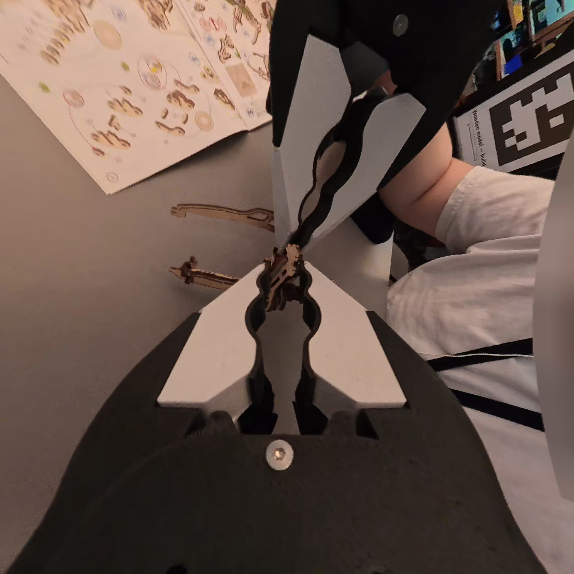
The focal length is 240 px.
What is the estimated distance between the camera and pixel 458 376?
0.931ft

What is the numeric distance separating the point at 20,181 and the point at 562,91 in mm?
904

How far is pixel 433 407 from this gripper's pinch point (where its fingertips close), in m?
0.11

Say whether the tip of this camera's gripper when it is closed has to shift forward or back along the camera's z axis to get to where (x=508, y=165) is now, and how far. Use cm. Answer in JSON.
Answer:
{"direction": "forward", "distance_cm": 44.3}

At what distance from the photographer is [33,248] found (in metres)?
0.14

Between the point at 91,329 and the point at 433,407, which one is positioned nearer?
the point at 433,407

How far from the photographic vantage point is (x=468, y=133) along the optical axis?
651 mm

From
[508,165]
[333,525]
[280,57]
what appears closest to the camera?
[333,525]

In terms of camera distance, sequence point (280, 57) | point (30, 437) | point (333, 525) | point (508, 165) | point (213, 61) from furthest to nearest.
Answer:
1. point (508, 165)
2. point (213, 61)
3. point (30, 437)
4. point (280, 57)
5. point (333, 525)

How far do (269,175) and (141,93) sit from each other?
0.12m

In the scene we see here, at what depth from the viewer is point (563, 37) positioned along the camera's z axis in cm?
50.5

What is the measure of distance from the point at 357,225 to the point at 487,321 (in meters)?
0.20

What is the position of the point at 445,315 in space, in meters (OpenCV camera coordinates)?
(0.206, 0.037, 0.312)

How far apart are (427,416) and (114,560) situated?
0.07 m

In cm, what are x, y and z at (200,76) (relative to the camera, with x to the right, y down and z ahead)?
(-7.2, -17.5, 20.1)

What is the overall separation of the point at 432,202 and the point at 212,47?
0.32 metres

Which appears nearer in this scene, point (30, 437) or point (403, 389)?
point (403, 389)

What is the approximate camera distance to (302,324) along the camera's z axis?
272 mm

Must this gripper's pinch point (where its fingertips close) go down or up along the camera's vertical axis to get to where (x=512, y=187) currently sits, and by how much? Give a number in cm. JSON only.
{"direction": "up", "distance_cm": 10.3}

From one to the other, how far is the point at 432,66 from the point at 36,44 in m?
0.22

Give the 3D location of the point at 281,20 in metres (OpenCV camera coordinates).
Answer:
(-0.002, -0.100, 0.090)

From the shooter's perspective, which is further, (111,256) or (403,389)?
(111,256)

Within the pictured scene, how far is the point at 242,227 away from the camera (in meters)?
0.23

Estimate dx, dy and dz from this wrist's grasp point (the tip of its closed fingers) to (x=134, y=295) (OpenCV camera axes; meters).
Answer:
(-0.106, 0.020, 0.016)

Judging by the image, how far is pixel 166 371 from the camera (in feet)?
0.24

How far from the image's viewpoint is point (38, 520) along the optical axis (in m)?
0.13

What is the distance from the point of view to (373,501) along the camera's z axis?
4.4 cm
